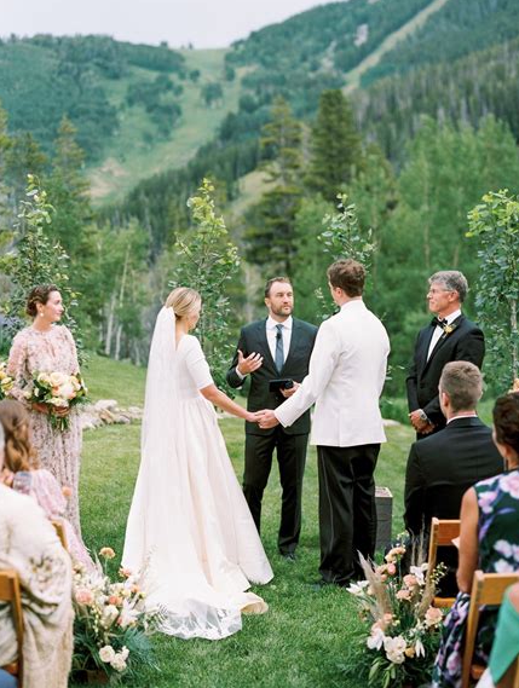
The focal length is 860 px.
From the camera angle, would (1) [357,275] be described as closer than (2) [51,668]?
No

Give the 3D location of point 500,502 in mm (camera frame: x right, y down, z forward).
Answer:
(949, 625, 3384)

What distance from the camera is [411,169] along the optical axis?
32.2m

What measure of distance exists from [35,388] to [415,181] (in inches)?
1088

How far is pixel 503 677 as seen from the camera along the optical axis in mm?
2910

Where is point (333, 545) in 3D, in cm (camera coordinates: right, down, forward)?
(54, 147, 625)

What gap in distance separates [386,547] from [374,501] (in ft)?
4.06

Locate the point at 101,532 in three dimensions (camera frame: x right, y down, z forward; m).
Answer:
(-1.42, 1.69, 7.70)

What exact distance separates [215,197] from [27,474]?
151 ft

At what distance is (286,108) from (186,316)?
144 feet

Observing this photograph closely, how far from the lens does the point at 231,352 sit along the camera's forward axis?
1221cm

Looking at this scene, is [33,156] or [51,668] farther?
[33,156]

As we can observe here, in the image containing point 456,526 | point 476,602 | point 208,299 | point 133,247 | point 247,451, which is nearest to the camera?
point 476,602

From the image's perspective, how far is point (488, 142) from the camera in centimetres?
3411

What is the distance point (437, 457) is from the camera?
4.47 m

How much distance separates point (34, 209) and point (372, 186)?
26053 millimetres

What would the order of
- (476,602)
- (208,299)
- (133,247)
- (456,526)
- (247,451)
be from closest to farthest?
(476,602), (456,526), (247,451), (208,299), (133,247)

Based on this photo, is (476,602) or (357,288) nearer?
(476,602)

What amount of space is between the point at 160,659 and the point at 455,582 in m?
1.72

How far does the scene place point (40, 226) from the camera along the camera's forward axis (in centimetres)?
1086

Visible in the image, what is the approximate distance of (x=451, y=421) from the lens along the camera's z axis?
4.47 metres

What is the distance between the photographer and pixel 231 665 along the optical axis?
4.82 metres

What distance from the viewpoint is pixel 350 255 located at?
9.88 meters
